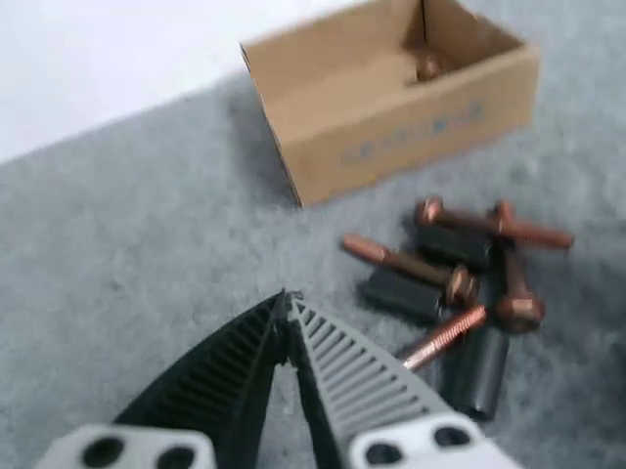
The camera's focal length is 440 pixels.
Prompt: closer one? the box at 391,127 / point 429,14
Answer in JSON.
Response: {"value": "box at 391,127"}

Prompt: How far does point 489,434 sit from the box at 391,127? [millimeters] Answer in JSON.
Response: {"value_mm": 155}

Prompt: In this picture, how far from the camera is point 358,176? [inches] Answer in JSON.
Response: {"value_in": 10.2}

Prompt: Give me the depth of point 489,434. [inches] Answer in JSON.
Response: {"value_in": 6.5}

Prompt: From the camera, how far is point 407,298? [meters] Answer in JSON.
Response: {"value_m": 0.197}

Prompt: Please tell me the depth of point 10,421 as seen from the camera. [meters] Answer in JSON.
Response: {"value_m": 0.226}

